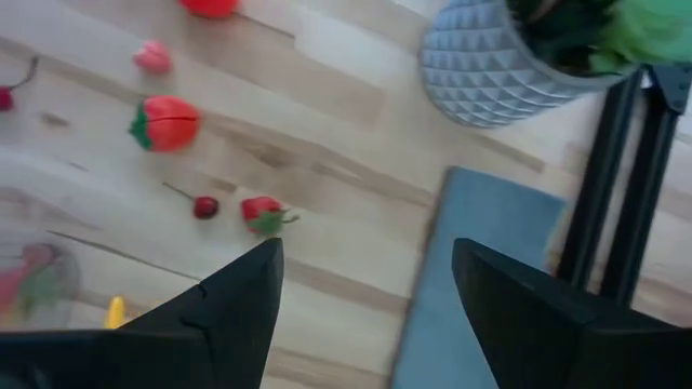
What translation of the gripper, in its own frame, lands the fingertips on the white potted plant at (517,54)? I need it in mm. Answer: 101 right, 60 up and 146 forward
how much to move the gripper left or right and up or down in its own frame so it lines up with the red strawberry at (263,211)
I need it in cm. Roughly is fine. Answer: 7 left and 6 down
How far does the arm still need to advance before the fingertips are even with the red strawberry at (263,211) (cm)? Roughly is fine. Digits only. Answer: 16
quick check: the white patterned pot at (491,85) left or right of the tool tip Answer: right
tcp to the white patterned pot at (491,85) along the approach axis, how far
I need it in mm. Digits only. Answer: 178
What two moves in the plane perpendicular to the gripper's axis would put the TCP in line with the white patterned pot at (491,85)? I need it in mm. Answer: 100 right and 39 up
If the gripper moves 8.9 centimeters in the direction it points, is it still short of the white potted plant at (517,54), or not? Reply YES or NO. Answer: YES
